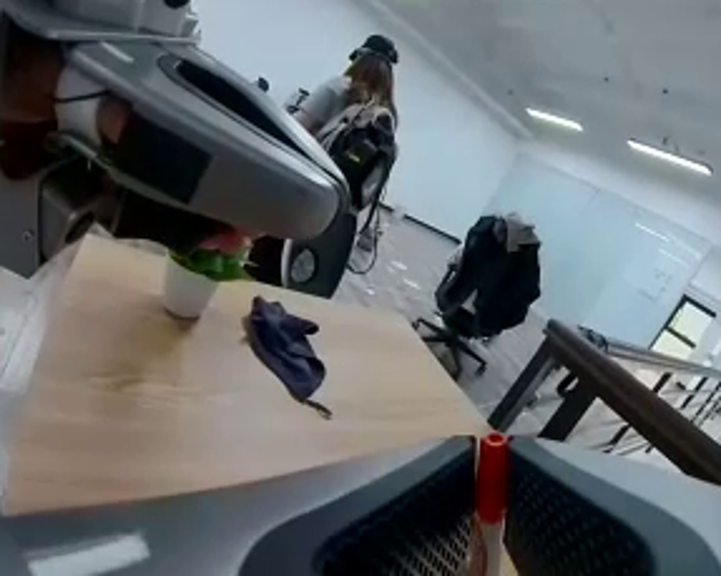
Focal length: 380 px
How much depth separates the spot at pixel x=275, y=456 from the spot at pixel x=496, y=295?
[a] 7313 mm
[b] 1532 mm
[c] 3347 mm
b
Along the viewing direction, how far away is the spot at pixel x=589, y=469?
[a] 142 mm
[b] 76 mm
[c] 265 mm
b
What's the camera depth reading for the spot at pixel x=523, y=262?
[a] 964 mm
[b] 1932 mm
b
